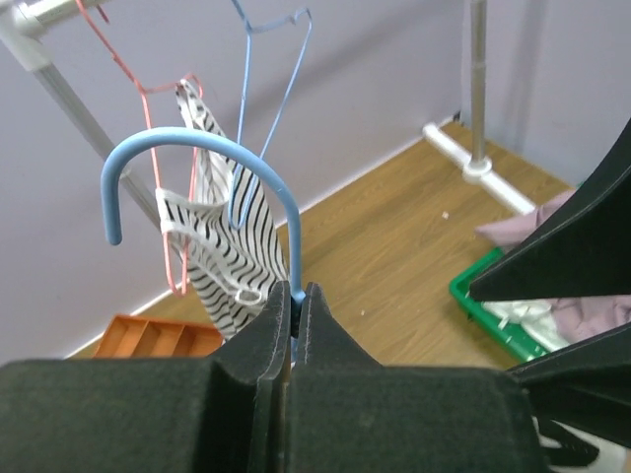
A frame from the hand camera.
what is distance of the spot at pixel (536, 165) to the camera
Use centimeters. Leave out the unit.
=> 86.2
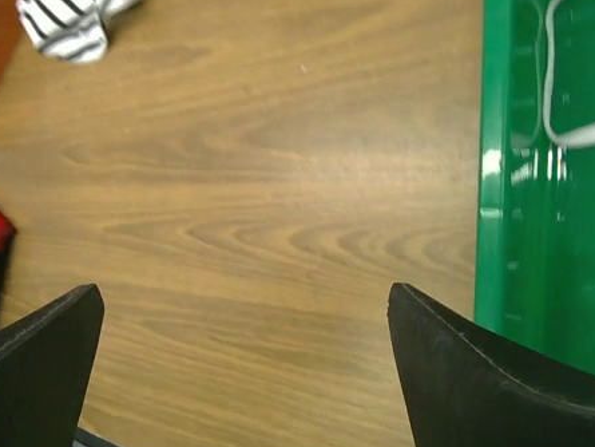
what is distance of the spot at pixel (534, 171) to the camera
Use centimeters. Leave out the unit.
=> 24.4
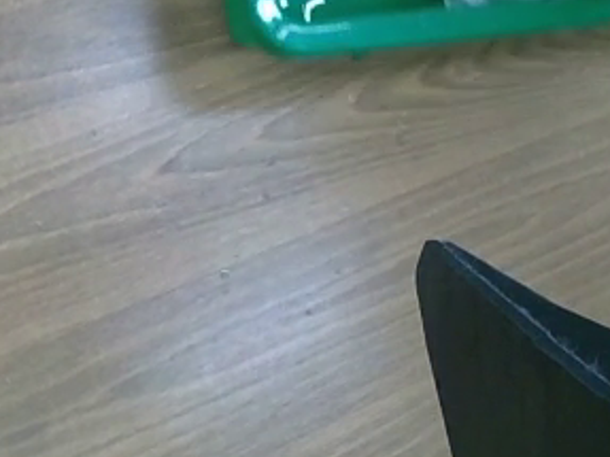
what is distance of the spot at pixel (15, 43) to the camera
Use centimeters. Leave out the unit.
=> 30.0
